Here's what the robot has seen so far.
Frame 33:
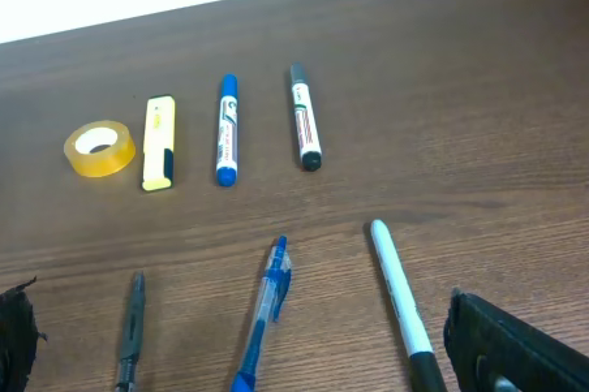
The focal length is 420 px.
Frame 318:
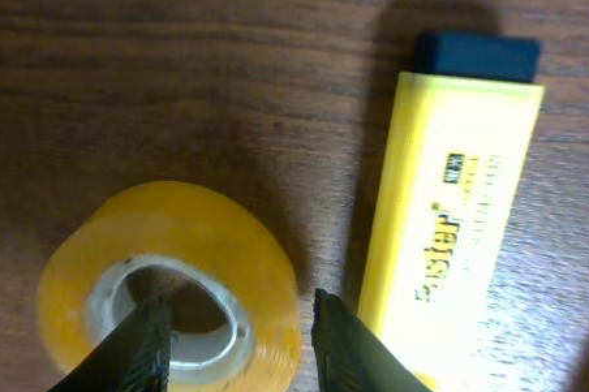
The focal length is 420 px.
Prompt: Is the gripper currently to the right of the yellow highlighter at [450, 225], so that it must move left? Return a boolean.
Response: false

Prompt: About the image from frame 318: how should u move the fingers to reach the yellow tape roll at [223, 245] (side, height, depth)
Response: About 0.4 centimeters left, 2.0 centimeters up and 0.1 centimeters back.

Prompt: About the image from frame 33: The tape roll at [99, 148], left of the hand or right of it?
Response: From what I can see, left.

